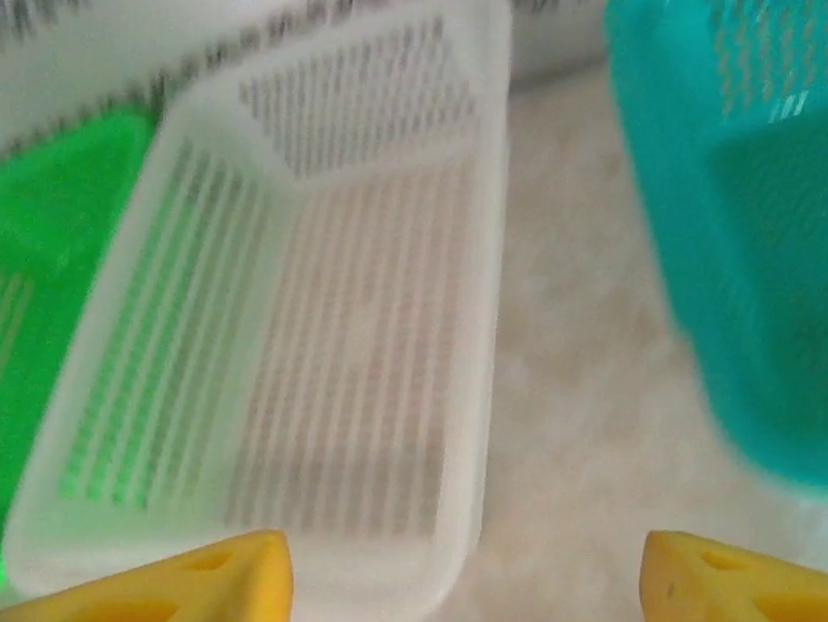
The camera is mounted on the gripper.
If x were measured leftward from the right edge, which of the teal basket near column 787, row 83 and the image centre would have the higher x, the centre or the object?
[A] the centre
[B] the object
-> [A]
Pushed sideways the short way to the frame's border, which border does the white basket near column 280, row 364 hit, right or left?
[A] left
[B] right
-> [A]
